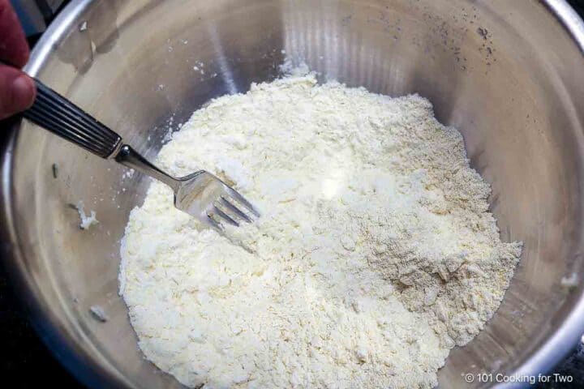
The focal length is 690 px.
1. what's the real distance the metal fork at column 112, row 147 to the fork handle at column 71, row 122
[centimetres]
2.8 centimetres
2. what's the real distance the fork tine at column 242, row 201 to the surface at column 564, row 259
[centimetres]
21.1 centimetres
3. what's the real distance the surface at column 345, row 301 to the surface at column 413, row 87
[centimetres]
17.8 centimetres
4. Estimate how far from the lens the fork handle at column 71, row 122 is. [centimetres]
38.7 centimetres
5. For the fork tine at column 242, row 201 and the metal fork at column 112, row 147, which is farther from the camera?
The fork tine
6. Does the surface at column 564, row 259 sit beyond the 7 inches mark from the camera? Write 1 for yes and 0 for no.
1
